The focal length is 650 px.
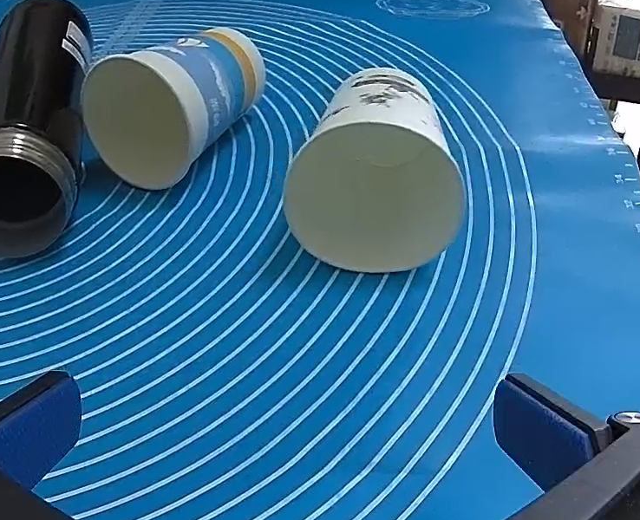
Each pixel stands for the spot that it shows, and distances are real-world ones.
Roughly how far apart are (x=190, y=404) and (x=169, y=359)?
2.4 cm

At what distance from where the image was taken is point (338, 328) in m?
0.245

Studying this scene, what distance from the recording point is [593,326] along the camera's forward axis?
0.776 feet

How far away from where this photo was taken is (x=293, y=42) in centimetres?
43.9

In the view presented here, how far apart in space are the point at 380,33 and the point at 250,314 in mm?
277

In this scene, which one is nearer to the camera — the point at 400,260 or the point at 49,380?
the point at 49,380

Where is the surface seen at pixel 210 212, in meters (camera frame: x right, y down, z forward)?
(-0.051, -0.022, 0.300)

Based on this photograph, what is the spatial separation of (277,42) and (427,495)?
0.343 meters

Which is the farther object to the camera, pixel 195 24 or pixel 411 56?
pixel 195 24

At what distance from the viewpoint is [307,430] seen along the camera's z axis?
0.212 meters

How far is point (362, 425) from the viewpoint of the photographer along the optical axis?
0.212 m

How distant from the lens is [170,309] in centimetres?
25.5

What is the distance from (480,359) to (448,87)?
0.679 ft

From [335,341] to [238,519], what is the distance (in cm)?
7.8

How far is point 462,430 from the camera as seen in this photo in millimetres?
208

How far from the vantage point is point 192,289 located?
0.264m

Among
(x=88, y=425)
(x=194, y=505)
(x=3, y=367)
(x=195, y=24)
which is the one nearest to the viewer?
(x=194, y=505)

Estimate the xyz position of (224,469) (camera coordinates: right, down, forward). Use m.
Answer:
(-0.031, 0.068, 0.202)

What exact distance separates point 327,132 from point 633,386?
146 millimetres

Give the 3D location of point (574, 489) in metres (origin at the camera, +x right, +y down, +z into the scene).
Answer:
(0.032, 0.029, 0.074)

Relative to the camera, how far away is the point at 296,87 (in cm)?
38.7

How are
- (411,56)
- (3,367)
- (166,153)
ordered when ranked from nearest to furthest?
(3,367) → (166,153) → (411,56)

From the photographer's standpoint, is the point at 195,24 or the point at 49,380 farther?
the point at 195,24
